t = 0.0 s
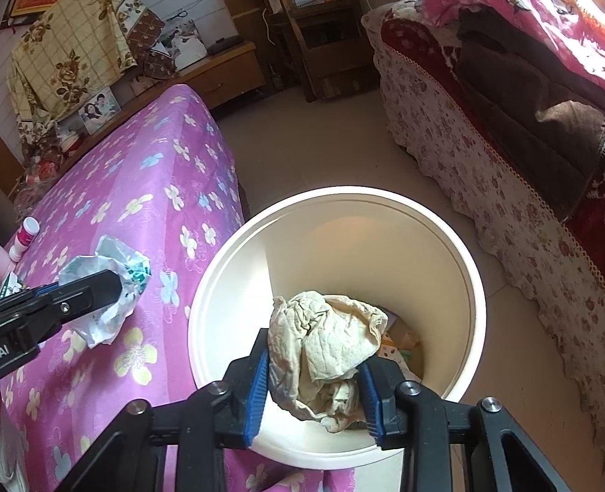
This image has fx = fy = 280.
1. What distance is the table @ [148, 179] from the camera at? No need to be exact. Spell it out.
Twenty-eight centimetres
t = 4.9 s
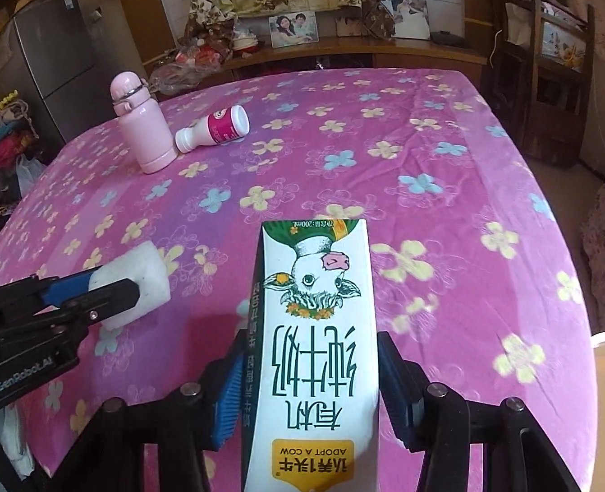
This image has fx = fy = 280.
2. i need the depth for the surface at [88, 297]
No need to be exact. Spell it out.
Twelve centimetres
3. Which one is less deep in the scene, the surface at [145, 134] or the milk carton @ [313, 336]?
The milk carton @ [313, 336]
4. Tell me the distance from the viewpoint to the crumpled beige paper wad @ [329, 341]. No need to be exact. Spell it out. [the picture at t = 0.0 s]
Nine centimetres
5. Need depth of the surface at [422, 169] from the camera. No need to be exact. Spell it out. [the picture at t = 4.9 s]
Twenty-seven centimetres
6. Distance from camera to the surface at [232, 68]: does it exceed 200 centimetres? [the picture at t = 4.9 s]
No
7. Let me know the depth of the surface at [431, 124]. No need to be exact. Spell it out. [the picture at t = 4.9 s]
Thirty-three centimetres
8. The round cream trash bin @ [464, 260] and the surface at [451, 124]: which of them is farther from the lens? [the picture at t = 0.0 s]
The surface at [451, 124]
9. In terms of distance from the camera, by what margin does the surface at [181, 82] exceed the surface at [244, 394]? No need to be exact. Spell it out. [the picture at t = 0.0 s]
One hundred five centimetres
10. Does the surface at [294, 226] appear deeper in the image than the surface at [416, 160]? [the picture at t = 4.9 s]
No
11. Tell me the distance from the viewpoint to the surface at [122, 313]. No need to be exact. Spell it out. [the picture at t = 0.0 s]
Thirteen centimetres
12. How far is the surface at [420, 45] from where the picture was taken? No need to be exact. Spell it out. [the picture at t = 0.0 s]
Thirty-nine centimetres
